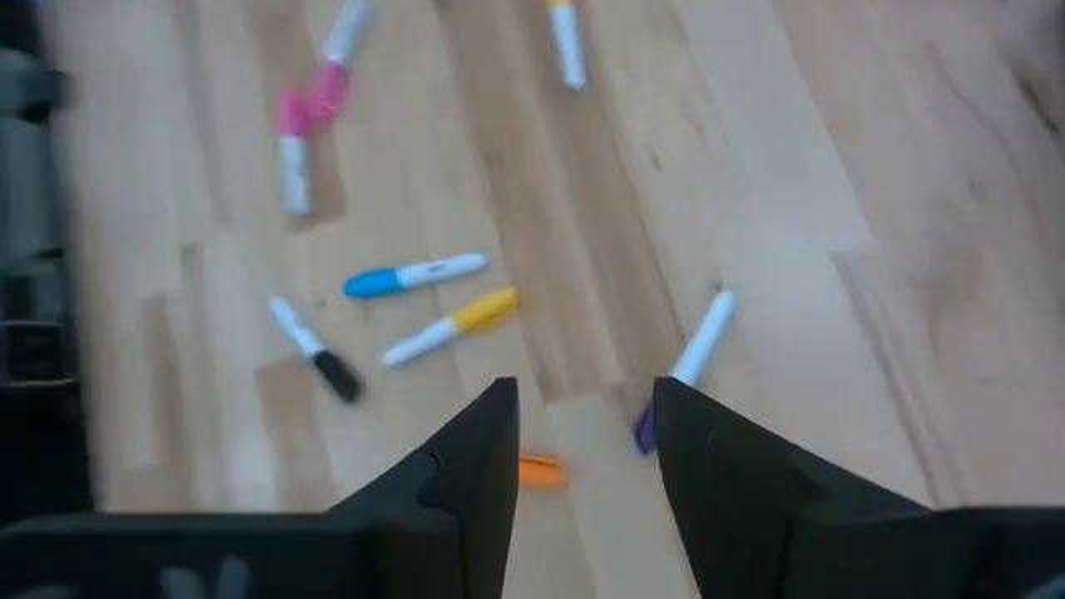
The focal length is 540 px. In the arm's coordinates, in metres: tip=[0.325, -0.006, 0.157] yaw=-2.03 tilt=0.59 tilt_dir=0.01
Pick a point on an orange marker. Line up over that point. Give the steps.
Orange marker: at (541, 475)
Where the gripper would land: (654, 390)
Error right in the image ≈ -0.056 m
Error up in the image ≈ -0.042 m
Image right, in the arm's axes = (cos(yaw), sin(yaw)) = (cos(-2.03), sin(-2.03)) = (-0.443, -0.896)
Image up, in the arm's axes = (-sin(yaw), cos(yaw)) = (0.896, -0.443)
Move = error right × image right + error up × image up = -0.056 × (-0.443, -0.896) + (-0.042) × (0.896, -0.443) = (-0.013, 0.069) m
Goal = tip + move = (0.325, -0.006) + (-0.013, 0.069) = (0.312, 0.063) m
Distance to move = √((-0.013)² + 0.069²) = 0.070 m
Lined up before the move (within 0.02 m)? 0.070 ≥ 0.02, so no
